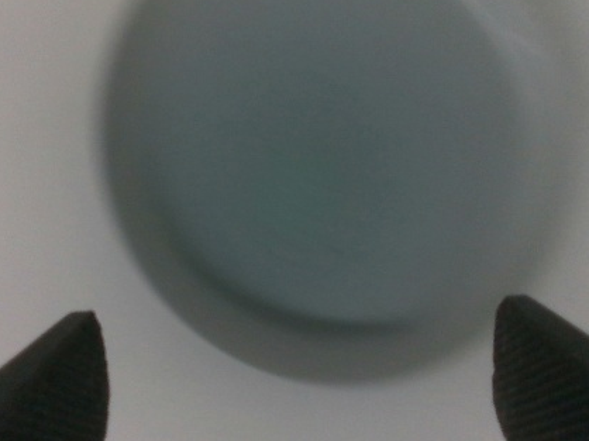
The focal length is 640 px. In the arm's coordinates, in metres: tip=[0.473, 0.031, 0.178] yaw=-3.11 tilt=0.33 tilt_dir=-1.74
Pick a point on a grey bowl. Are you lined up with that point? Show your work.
Grey bowl: at (326, 148)
Spot straight below the gripper: (273, 254)
Gap right in the picture ≈ 0.023 m
Gap up in the picture ≈ 0.043 m
Picture right, in the arm's axes = (cos(yaw), sin(yaw)) = (cos(-3.11), sin(-3.11)) = (-1.000, -0.032)
Picture up, in the arm's axes = (-sin(yaw), cos(yaw)) = (0.032, -1.000)
Move = gap right * picture right + gap up * picture up = 0.023 * (-1.000, -0.032) + 0.043 * (0.032, -1.000) = (-0.022, -0.044) m
New position = tip + move = (0.473, 0.031) + (-0.022, -0.044) = (0.451, -0.013) m
Length of the move = sqrt((-0.022)^2 + (-0.044)^2) = 0.049 m
Lined up (within 0.02 m)? 0.049 >= 0.02, so no
